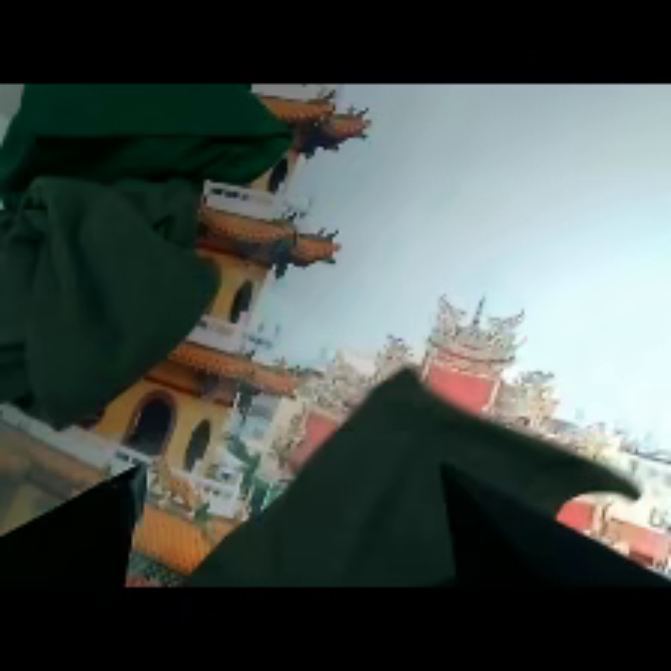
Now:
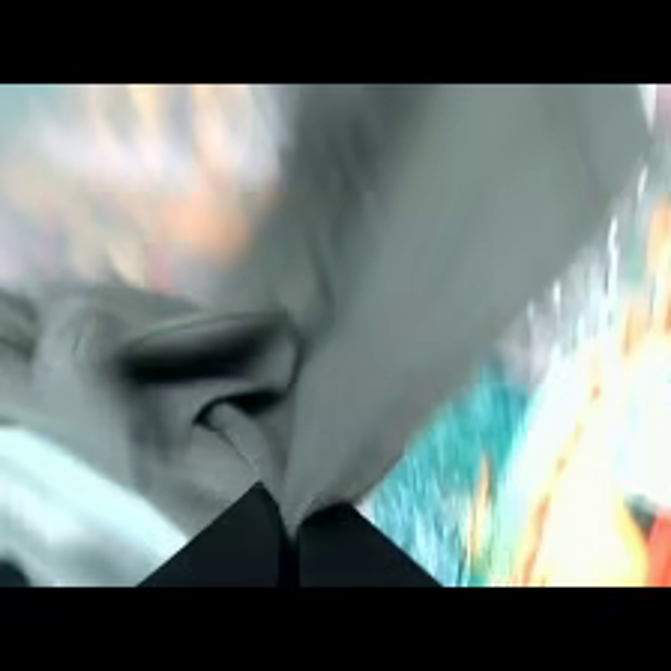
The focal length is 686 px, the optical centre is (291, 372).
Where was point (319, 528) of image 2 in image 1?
on the gripper
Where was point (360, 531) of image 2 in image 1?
on the gripper
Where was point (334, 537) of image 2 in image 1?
on the gripper
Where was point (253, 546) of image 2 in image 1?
on the gripper
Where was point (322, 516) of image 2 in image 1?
on the gripper
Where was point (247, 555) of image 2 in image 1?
on the gripper
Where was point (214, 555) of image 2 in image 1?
on the gripper
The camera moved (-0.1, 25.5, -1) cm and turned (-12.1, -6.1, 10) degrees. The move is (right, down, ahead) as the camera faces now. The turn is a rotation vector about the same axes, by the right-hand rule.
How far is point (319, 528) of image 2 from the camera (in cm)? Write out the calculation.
Match in image 1: it moves with the camera, so can't triangulate
Depth by eye ≈ 15.0 cm
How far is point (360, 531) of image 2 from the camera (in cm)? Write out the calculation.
Match in image 1: it moves with the camera, so can't triangulate
Depth by eye ≈ 14.7 cm
